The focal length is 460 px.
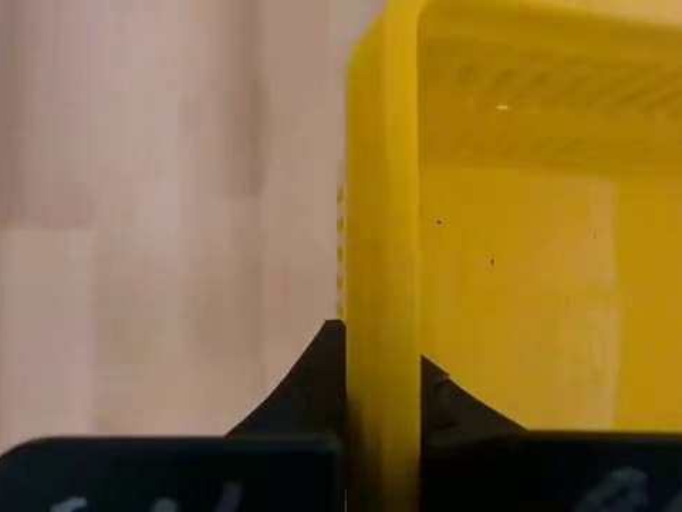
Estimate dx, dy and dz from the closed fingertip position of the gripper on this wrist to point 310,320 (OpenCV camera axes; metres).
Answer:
(-0.022, 0.020, 0.165)

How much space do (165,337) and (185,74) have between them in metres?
0.146

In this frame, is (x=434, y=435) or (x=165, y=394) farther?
(x=165, y=394)

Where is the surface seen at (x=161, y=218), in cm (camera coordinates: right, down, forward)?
(-9.8, -2.0, 24.5)

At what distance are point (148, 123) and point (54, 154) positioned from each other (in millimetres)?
50

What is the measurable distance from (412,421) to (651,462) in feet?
0.103

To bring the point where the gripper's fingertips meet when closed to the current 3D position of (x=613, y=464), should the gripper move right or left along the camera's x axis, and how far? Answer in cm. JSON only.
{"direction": "right", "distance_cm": 1.7}

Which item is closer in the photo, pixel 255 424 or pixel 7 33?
pixel 255 424

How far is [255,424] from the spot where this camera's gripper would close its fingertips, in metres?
0.051

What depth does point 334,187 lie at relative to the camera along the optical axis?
282 millimetres

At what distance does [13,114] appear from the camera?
0.220 meters

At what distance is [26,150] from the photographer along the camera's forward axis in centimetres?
22.1

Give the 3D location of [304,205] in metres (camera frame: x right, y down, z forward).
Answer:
(-0.022, -0.030, 0.276)

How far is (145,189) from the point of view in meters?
0.242

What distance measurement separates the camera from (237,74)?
0.264m

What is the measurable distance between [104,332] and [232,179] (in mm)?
107

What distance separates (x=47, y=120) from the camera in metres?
0.225

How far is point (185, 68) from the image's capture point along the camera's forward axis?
25.2 centimetres

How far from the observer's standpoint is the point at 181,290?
24.7cm

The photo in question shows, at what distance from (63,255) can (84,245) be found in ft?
0.037

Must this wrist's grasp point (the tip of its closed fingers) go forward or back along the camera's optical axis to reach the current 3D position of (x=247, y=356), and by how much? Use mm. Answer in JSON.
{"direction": "forward", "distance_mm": 151}

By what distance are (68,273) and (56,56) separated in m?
0.113

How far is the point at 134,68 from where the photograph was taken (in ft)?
0.795

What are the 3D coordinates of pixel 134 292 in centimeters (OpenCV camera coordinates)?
(-11.0, 1.9, 23.8)

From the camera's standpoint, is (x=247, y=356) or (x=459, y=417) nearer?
(x=459, y=417)
